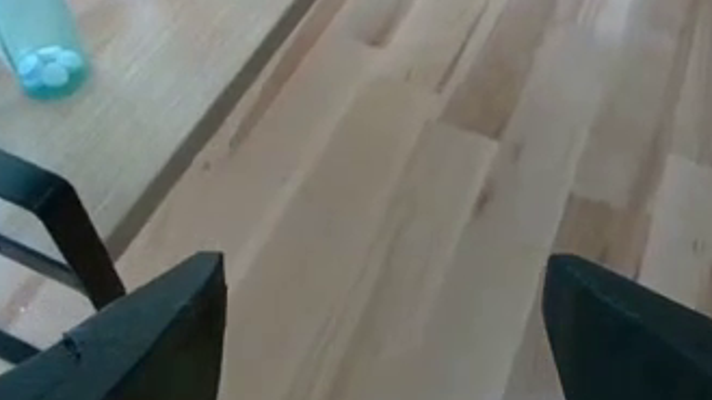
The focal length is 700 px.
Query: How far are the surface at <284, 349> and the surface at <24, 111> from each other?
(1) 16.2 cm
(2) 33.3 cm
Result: (1) 16.2 cm
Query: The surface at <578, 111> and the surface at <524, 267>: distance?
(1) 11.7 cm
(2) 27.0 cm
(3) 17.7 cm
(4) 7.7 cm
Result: (1) 11.7 cm
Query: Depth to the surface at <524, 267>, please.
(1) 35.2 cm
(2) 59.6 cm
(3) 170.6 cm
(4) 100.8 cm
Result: (1) 35.2 cm
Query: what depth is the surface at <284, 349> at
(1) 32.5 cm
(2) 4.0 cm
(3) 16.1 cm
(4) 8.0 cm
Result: (1) 32.5 cm
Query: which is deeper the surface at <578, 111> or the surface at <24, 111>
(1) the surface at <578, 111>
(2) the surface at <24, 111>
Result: (1) the surface at <578, 111>
